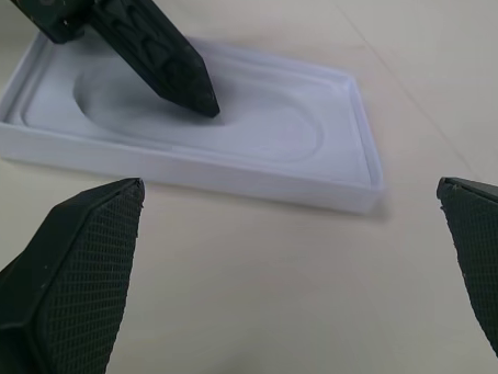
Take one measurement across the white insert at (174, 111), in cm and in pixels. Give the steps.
Physical span ≈ 17.9 cm
Endpoints: (8, 86), (373, 141)
Span in pixels = √((373 - 8)² + (141 - 86)²) = 369 px
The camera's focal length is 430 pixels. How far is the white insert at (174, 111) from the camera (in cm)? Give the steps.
Distance from the camera = focal length × physical span / span in pixels = 430 × 17.9 / 369 = 20.9 cm
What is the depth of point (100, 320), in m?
0.073
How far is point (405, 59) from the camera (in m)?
0.315
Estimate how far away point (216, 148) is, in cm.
20.5
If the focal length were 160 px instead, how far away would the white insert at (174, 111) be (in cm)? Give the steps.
Distance from the camera = focal length × physical span / span in pixels = 160 × 17.9 / 369 = 7.8 cm
